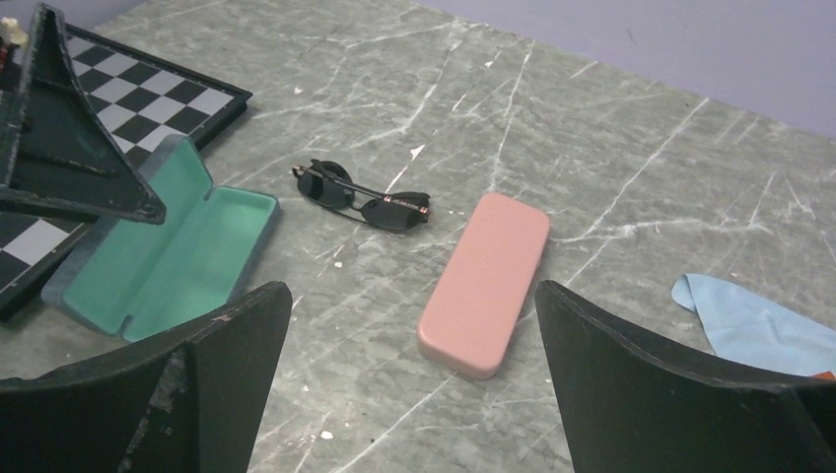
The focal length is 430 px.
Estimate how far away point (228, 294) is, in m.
0.351
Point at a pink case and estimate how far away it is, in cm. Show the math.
Pixel: (474, 305)
Opposite edges: (446, 268), (524, 302)
Size in the image = √((524 - 446)² + (302 - 268)²) = 85 px
True size ≈ 6.8 cm
Distance = focal length × true size / size in the image = 430 × 6.8 / 85 = 34.4 cm
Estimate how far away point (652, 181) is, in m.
0.463
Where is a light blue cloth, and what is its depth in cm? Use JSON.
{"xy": [761, 335], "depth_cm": 35.9}
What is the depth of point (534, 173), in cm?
46.2
